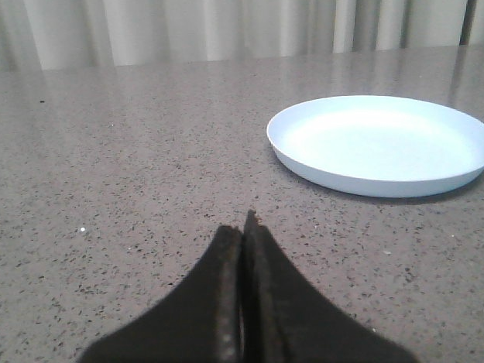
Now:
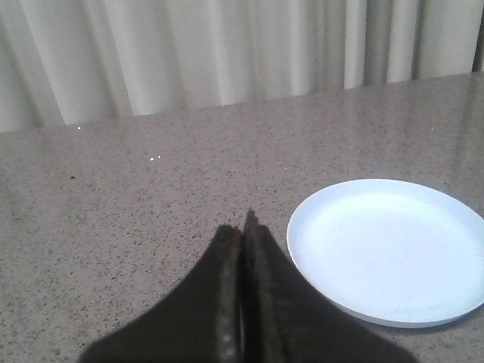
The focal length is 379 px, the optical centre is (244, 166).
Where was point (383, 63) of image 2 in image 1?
[373, 33]
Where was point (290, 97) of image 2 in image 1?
[279, 57]
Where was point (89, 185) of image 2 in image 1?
[60, 108]
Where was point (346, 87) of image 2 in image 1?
[335, 51]
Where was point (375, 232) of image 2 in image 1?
[367, 140]
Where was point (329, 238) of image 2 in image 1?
[318, 144]
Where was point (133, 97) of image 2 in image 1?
[116, 46]
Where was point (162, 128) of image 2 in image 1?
[144, 74]
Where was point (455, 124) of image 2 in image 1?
[446, 75]
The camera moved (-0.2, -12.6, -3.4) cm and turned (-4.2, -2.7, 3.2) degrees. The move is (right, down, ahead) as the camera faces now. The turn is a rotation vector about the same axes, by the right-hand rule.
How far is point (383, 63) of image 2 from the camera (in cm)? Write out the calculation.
In image 1: (373, 33)
Lens distortion: small
Corrected for the turn = (373, 33) rotated by (4.2, 2.7, -3.2) degrees = (389, -10)
Parallax in y = -10 - 63 = -73 px
Pixels from centre = -10 - 166 = -176 px
Depth = (focal length * move down - pixels from centre * move ahead) / parallax = (379 * (-12.6) - (-176) * (-3.4)) / (-73) = (-4775.4 - 598.4) / (-73) = -5373.8 / (-73) = 73.6 cm
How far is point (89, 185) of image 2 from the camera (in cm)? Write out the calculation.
In image 1: (60, 108)
Lens distortion: small
Corrected for the turn = (60, 108) rotated by (4.2, 2.7, -3.2) degrees = (76, 91)
Parallax in y = 91 - 185 = -94 px
Pixels from centre = 91 - 166 = -75 px
Depth = (focal length * move down - pixels from centre * move ahead) / parallax = (379 * (-12.6) - (-75) * (-3.4)) / (-94) = (-4775.4 - 255) / (-94) = -5030.4 / (-94) = 53.5 cm
